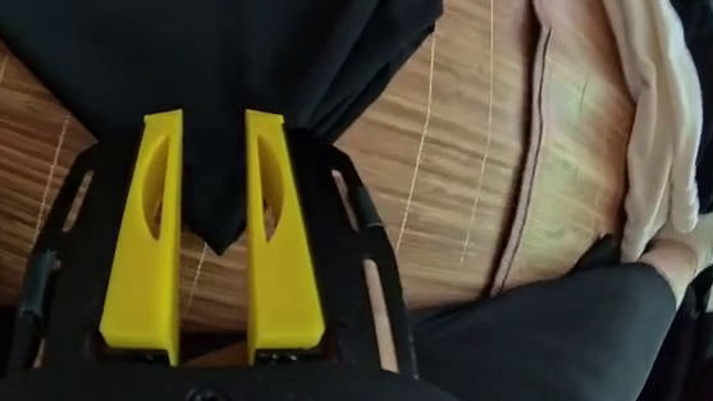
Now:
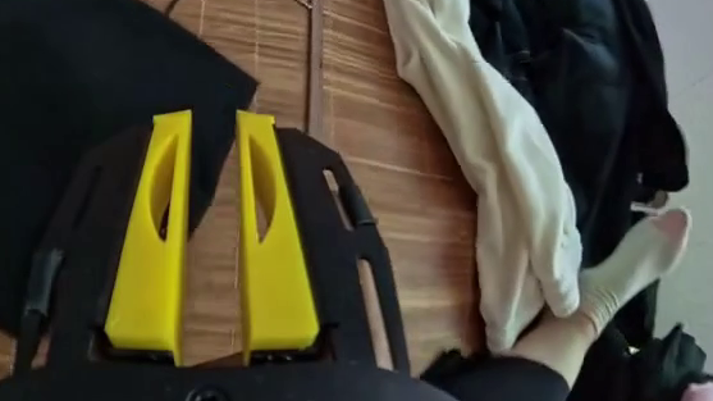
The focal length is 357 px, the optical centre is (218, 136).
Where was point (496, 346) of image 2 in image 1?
[630, 248]
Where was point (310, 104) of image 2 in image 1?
out of view
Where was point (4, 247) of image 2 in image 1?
[236, 9]
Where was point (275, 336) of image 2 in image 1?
on the gripper
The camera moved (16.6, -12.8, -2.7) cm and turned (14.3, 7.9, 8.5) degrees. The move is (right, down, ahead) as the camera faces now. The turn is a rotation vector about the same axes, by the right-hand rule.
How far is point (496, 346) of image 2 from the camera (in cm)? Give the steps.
Match in image 1: (630, 248)
Lens distortion: too large to triangulate
Depth ≈ 30.8 cm
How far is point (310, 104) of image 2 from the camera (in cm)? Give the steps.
Match in image 1: out of view, so can't triangulate
Depth ≈ 39.0 cm
